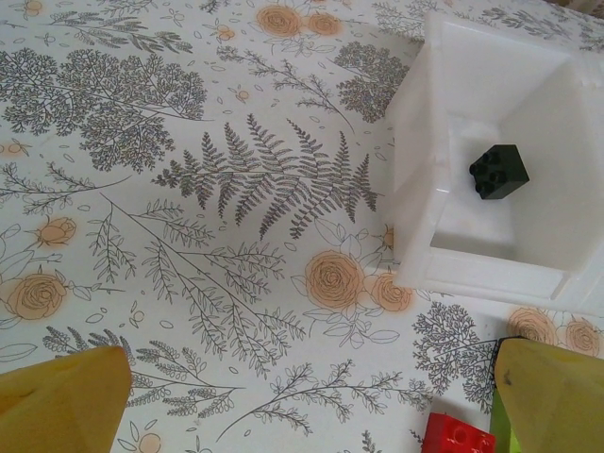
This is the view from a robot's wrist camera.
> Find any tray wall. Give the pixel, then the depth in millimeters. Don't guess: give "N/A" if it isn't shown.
<415, 188>, 214 mm
